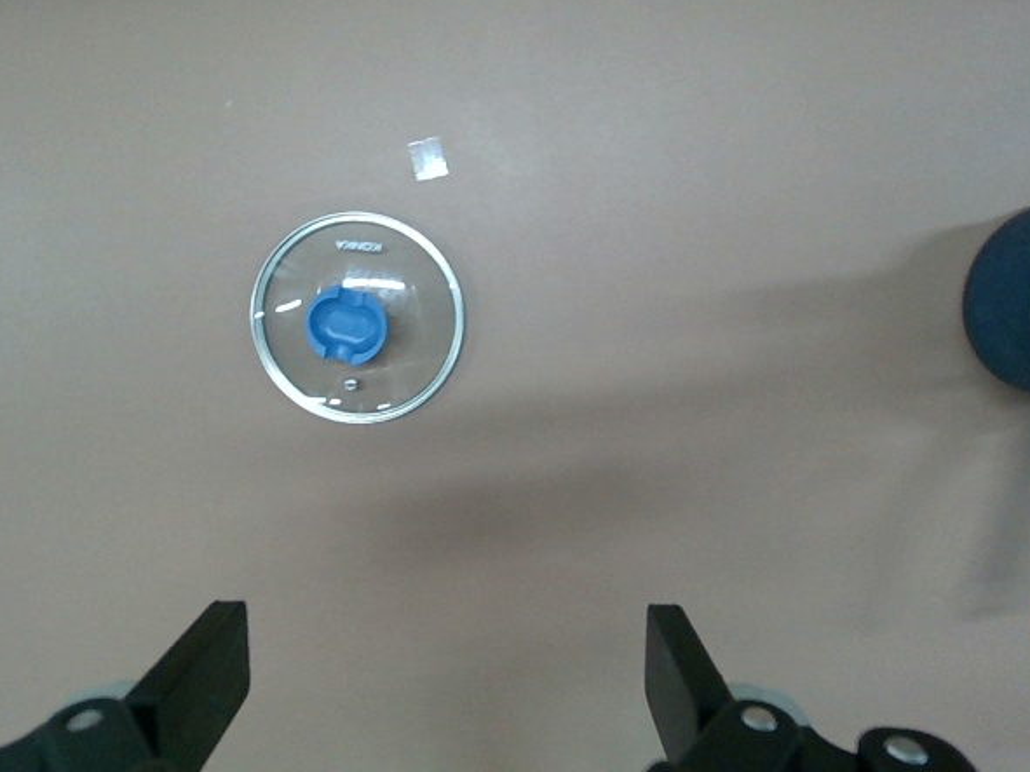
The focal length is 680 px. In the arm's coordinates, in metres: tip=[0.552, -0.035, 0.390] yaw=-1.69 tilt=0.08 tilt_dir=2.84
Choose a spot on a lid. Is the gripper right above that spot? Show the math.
Lid: pixel (356, 340)
Going straight down, the gripper lands at: (488, 355)
Offset right in the image ≈ -0.098 m
Offset up in the image ≈ 0.020 m
Image right, in the arm's axes = (cos(yaw), sin(yaw)) = (cos(-1.69), sin(-1.69)) = (-0.119, -0.993)
Image up, in the arm's axes = (-sin(yaw), cos(yaw)) = (0.993, -0.119)
Move = offset right · image right + offset up · image up = -0.098 · (-0.119, -0.993) + 0.020 · (0.993, -0.119) = (0.032, 0.095) m
Goal = tip + move = (0.552, -0.035) + (0.032, 0.095) = (0.584, 0.060) m
Length of the move = √(0.032² + 0.095²) = 0.100 m
Lined up (within 0.02 m)? 0.100 ≥ 0.02, so no
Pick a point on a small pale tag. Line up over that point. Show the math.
Small pale tag: pixel (429, 155)
Going straight down, the gripper lands at: (488, 355)
Offset right in the image ≈ -0.044 m
Offset up in the image ≈ 0.160 m
Image right, in the arm's axes = (cos(yaw), sin(yaw)) = (cos(-1.69), sin(-1.69)) = (-0.119, -0.993)
Image up, in the arm's axes = (-sin(yaw), cos(yaw)) = (0.993, -0.119)
Move = offset right · image right + offset up · image up = -0.044 · (-0.119, -0.993) + 0.160 · (0.993, -0.119) = (0.164, 0.025) m
Goal = tip + move = (0.552, -0.035) + (0.164, 0.025) = (0.716, -0.010) m
Length of the move = √(0.164² + 0.025²) = 0.166 m
Lined up before moving (within 0.02 m)? 0.166 ≥ 0.02, so no
